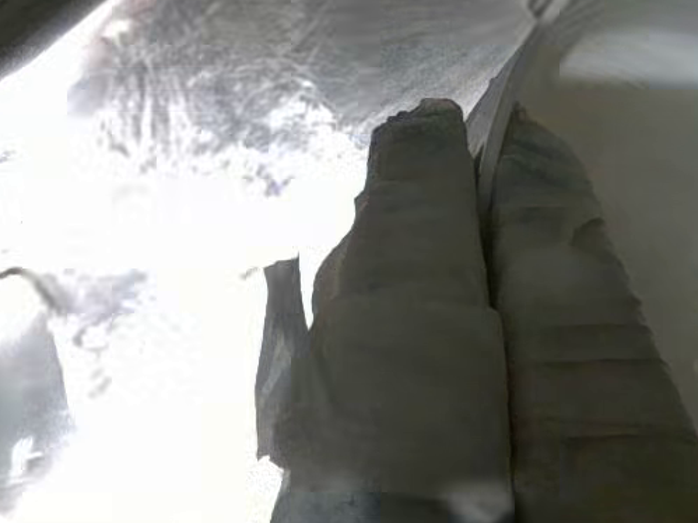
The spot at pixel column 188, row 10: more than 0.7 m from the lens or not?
no
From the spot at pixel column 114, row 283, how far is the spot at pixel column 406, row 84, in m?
~0.123 m
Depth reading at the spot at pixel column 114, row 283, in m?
~0.316 m
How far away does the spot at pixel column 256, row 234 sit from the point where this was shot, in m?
~0.316 m
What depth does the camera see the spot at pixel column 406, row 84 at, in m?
~0.313 m
